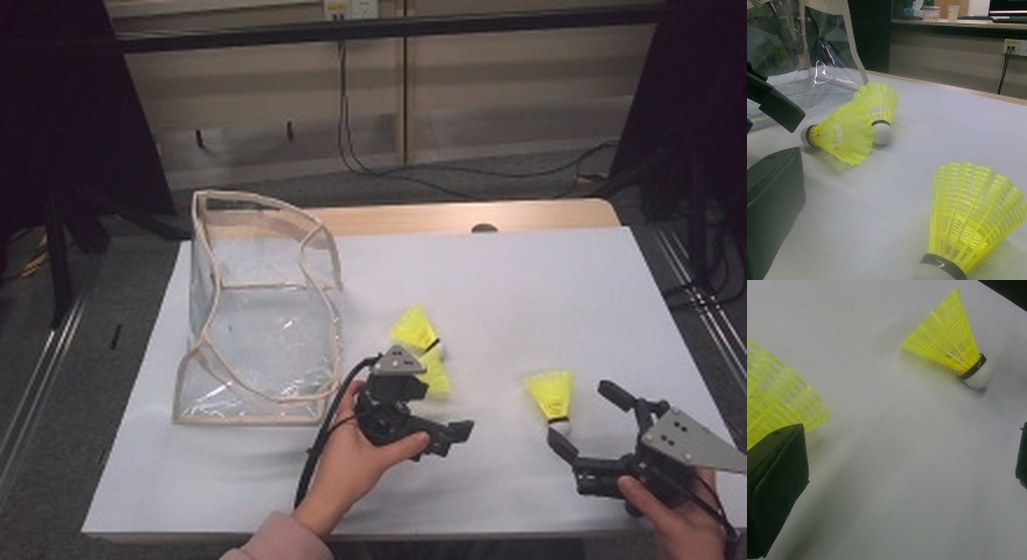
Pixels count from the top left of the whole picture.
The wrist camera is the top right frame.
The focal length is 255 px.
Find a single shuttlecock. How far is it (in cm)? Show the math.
Pixel: (971, 217)
Edge pixels: (931, 218), (1009, 233)
Apparent size = √((1009 - 931)² + (233 - 218)²) = 79 px
Actual size ≈ 4.6 cm
Distance from the camera = focal length · actual size / apparent size = 255 · 4.6 / 79 = 14.8 cm
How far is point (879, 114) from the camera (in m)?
0.31
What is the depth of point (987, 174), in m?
0.15
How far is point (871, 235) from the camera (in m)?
0.18
